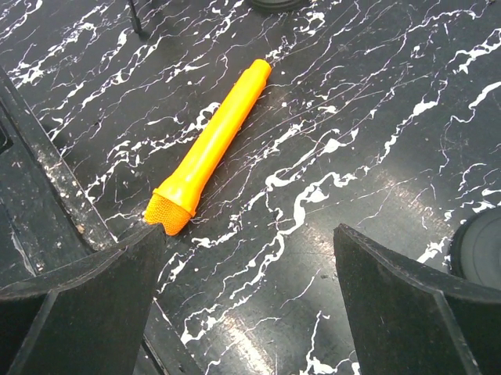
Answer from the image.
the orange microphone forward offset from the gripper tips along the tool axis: 10.5 cm
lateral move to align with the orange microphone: left 7.5 cm
